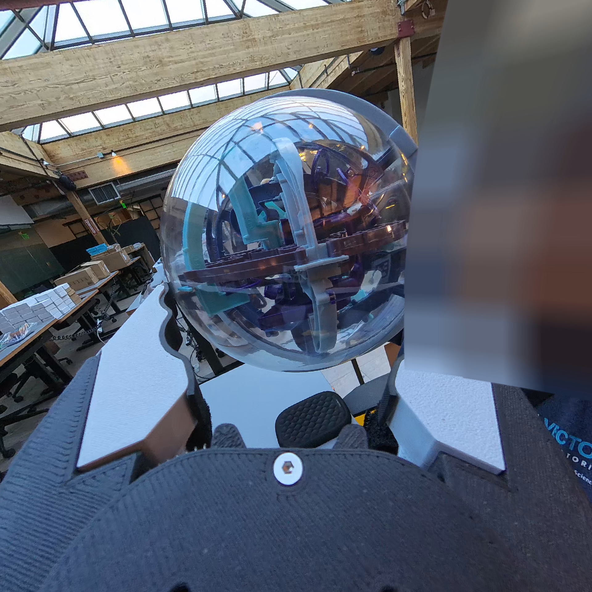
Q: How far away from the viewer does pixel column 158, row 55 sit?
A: 328.4 centimeters.
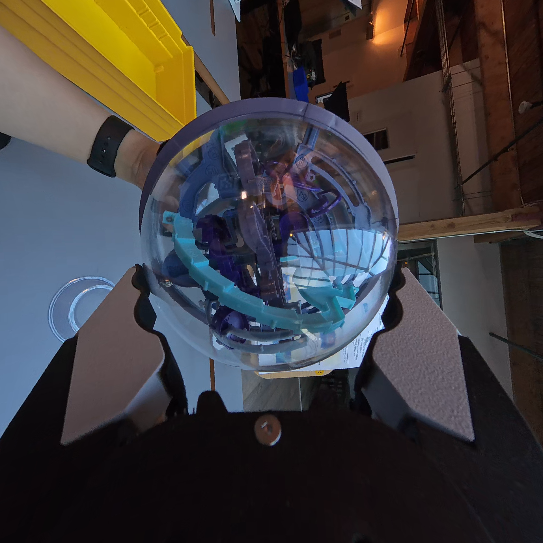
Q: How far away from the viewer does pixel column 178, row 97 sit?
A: 51.0 centimeters.
